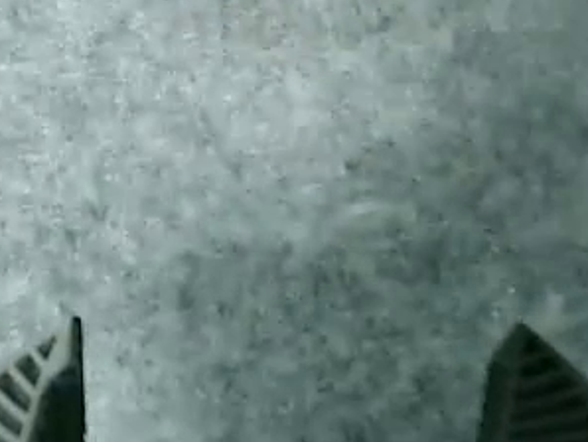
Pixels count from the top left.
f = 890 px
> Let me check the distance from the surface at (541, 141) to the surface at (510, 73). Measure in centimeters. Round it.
1cm
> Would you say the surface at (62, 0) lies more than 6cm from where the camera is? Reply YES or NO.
YES
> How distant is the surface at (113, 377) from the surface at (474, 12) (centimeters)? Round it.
8cm
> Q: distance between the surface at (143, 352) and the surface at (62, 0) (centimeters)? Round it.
6cm
